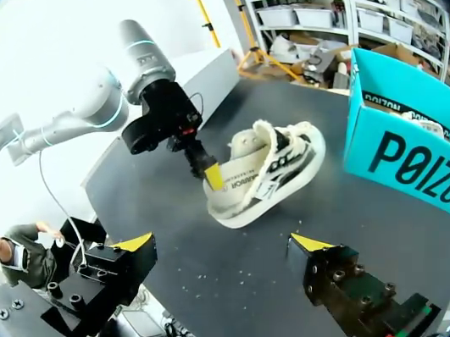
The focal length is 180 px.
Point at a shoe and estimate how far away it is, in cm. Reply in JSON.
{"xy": [274, 162], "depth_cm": 24.4}
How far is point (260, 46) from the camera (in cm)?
197.5
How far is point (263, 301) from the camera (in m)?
0.223
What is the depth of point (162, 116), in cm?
22.6
